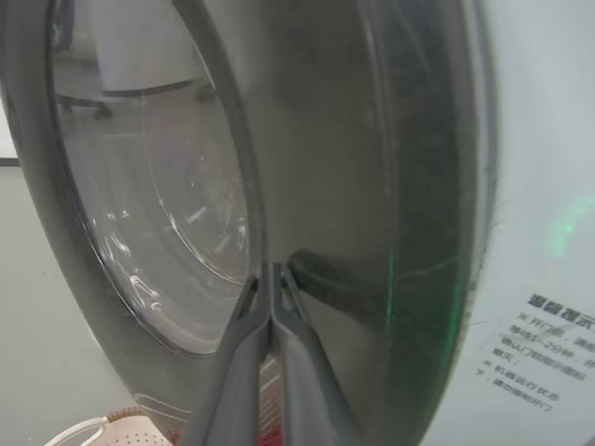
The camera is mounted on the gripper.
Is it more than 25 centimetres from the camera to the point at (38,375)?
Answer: yes
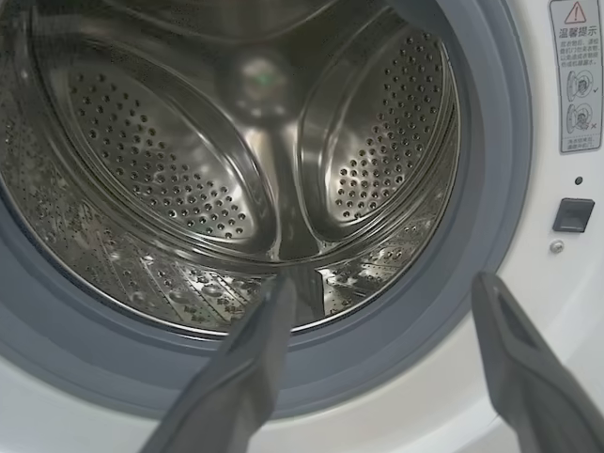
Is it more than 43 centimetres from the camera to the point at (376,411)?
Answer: no
